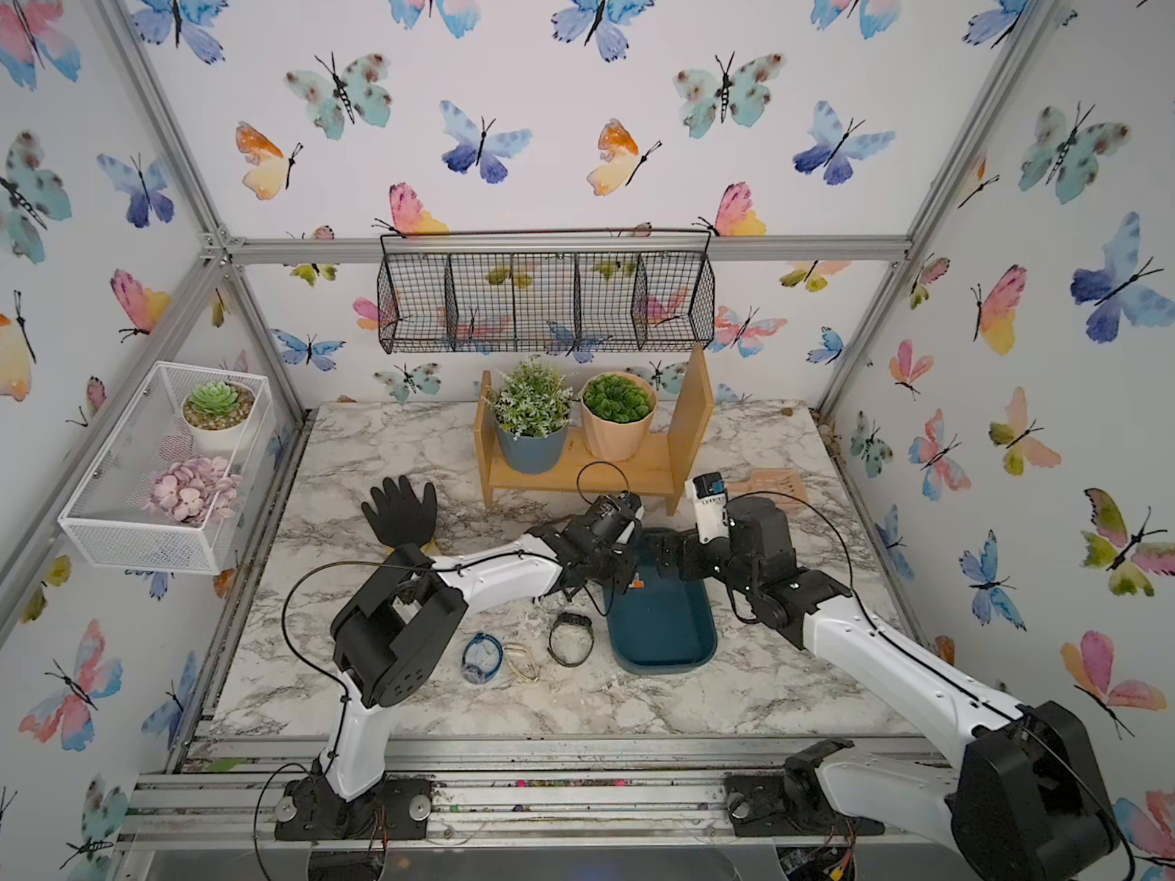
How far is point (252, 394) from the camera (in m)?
0.76
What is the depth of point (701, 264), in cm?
94.6
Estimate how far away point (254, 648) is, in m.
0.90
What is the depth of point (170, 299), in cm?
85.0
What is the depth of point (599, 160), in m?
0.87
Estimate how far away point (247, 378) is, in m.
0.77
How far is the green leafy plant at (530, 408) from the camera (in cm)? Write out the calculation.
Physical size ≈ 13.3 cm
Edges: (492, 408), (569, 408)
Size in the image = 569 − 492 = 77 px
Focal length ≈ 550 px
Depth = focal length × physical size / size in the image = 550 × 13.3 / 77 = 95.0 cm
